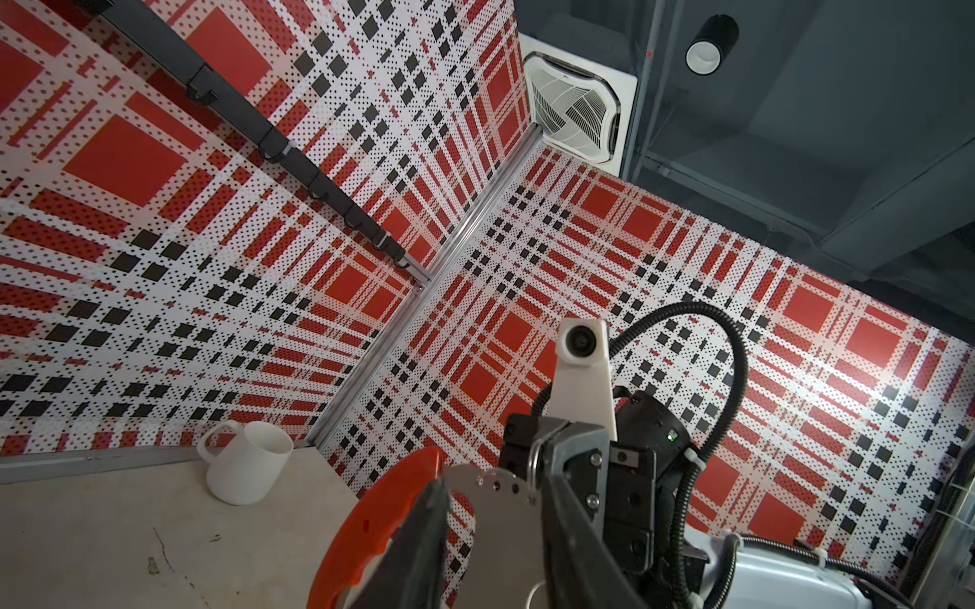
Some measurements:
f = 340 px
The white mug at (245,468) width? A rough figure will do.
14 cm.

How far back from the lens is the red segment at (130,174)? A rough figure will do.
37 cm.

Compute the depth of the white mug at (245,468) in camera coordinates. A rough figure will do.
52 cm.

